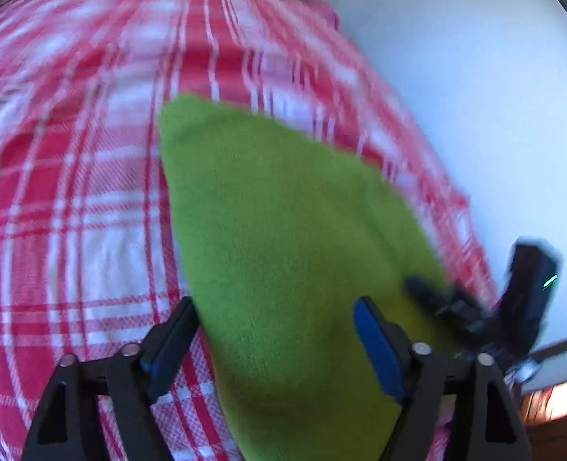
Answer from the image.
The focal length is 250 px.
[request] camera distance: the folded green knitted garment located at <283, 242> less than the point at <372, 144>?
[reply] Yes
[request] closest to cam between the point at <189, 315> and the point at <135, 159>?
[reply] point at <189, 315>
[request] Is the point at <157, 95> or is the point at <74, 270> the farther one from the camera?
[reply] point at <157, 95>
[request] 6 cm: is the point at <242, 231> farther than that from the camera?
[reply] Yes
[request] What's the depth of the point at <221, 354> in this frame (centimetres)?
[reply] 10.1
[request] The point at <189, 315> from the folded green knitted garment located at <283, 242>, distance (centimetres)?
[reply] 5.8
